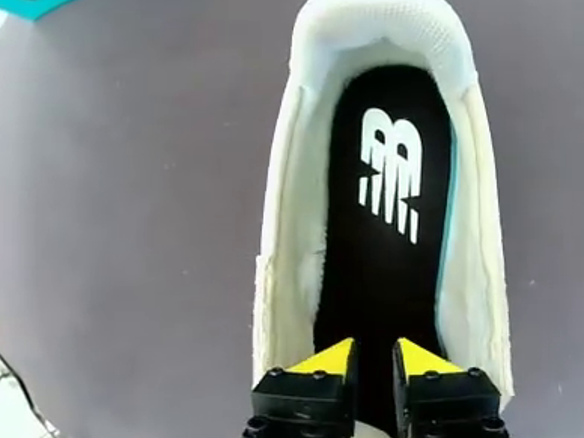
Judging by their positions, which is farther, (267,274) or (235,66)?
(235,66)

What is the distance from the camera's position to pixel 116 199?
0.228 meters

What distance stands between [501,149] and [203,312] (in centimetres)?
22.4

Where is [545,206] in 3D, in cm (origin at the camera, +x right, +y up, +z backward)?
(15.2, 0.8, -14.7)

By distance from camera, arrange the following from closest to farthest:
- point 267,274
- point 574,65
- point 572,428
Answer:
1. point 267,274
2. point 574,65
3. point 572,428

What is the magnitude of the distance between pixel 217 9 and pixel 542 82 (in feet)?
0.743

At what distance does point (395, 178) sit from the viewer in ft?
0.436

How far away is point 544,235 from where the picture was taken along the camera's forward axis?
0.491ft

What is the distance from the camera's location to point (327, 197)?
0.469 feet

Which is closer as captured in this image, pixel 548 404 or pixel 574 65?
pixel 574 65

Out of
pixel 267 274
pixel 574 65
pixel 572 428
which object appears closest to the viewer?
pixel 267 274

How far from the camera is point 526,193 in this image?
5.93 inches

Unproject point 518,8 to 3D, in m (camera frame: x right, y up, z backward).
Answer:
(0.136, 0.145, -0.135)

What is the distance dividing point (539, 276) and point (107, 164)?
328mm

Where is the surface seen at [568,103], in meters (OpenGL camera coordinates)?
(0.168, 0.078, -0.134)

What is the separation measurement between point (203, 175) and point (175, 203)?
0.031 metres

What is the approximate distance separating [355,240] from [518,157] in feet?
0.374

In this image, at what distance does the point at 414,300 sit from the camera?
5.03 inches

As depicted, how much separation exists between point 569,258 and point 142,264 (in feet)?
1.004

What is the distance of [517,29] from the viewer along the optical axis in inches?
5.42

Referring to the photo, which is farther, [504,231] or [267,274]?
[504,231]

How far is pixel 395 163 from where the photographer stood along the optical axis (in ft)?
0.434

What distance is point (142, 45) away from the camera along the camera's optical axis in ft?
0.687
